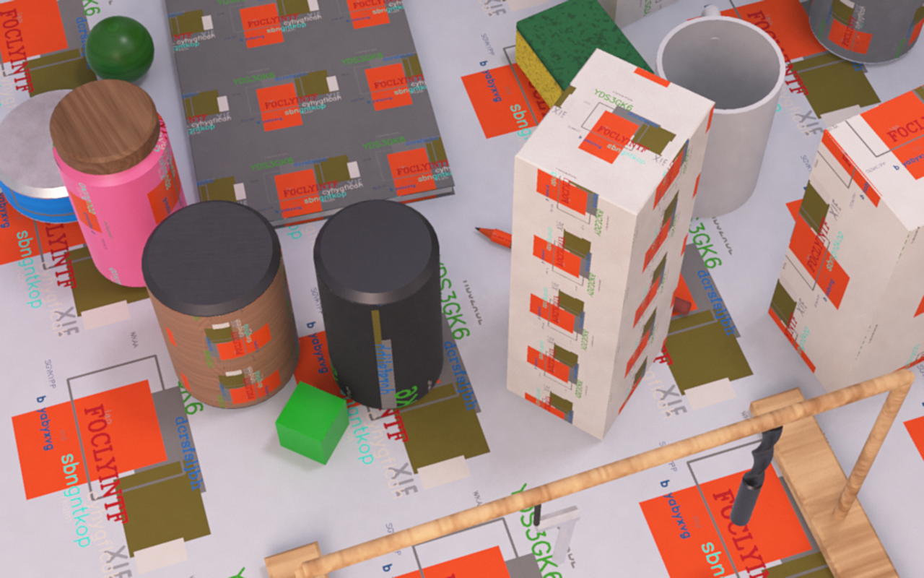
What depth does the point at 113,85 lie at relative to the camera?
845 mm

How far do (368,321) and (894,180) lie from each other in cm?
27.3

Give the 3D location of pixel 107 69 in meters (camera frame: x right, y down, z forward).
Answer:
(-0.229, -0.141, 0.982)

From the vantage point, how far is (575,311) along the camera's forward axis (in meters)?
0.773

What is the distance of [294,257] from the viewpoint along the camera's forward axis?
0.936m

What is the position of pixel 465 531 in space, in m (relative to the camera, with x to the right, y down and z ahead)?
(0.002, 0.133, 0.837)

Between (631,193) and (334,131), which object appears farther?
(334,131)

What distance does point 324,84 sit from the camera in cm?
99.7

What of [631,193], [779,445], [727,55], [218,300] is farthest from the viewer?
[727,55]

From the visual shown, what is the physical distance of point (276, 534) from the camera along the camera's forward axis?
837 mm

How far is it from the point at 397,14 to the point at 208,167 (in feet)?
0.568

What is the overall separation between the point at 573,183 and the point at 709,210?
0.898 feet

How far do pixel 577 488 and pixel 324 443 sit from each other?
215mm

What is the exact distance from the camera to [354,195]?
3.111 ft

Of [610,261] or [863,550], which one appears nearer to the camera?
[610,261]

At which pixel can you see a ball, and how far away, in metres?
[120,49], 0.976 metres

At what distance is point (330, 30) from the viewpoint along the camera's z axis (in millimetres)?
1022

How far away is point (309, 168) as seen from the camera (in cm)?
96.0
